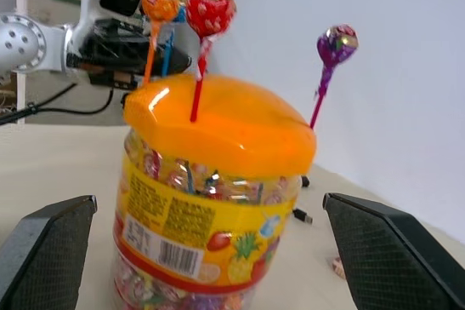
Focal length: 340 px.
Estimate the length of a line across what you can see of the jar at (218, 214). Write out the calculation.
Physical size ≈ 12.2 cm
Opposite edges: (117, 205), (286, 221)
Size in pixels = √((286 - 117)² + (221 - 205)²) = 170 px
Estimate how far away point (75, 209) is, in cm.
8.7
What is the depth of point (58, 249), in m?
0.074
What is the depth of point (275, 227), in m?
0.233
